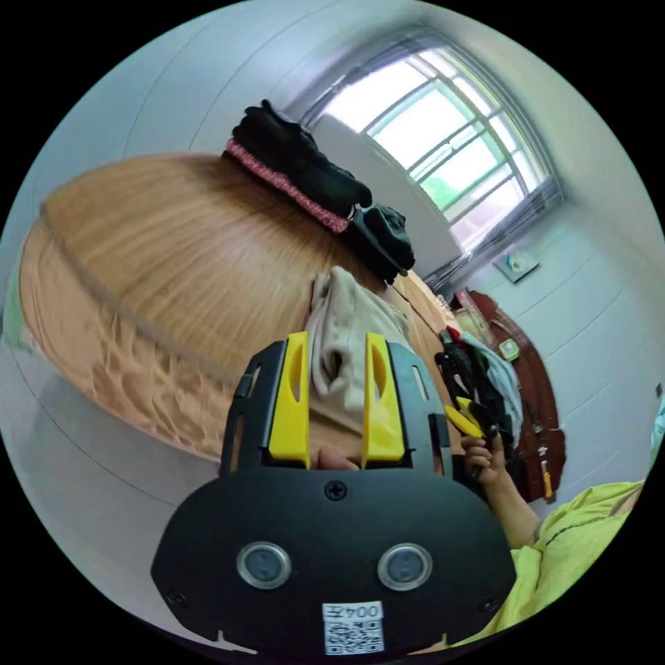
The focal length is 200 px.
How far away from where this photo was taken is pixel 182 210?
312mm

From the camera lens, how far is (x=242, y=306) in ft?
1.05

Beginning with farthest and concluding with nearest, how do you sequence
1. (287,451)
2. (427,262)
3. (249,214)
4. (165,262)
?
(427,262) → (249,214) → (165,262) → (287,451)

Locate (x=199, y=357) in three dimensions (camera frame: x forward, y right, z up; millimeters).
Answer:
(227, -183, -24)

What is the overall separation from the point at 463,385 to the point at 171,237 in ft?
4.72

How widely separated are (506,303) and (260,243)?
10.215 ft

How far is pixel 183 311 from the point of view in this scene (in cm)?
23.7

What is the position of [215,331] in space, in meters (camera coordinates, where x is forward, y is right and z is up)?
(0.263, -0.179, 0.012)

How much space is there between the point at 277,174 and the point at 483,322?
106.02 inches

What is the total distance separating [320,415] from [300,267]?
392mm

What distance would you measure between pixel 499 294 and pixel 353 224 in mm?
2766

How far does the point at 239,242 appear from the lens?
1.301 feet

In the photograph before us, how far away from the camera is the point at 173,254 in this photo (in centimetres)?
25.9

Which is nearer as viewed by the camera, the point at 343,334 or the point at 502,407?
the point at 343,334

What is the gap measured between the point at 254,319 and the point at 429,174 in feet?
10.68

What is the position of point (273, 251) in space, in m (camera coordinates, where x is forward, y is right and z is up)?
(0.471, -0.159, 0.231)

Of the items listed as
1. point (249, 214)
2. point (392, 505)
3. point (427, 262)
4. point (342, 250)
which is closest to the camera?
point (392, 505)

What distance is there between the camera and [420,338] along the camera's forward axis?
960 millimetres

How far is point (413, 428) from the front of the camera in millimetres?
69

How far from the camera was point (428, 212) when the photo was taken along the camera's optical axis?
2.33 metres

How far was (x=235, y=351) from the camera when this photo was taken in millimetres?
270

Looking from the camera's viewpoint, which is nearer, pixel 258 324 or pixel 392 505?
pixel 392 505

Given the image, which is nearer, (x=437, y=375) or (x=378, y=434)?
(x=378, y=434)
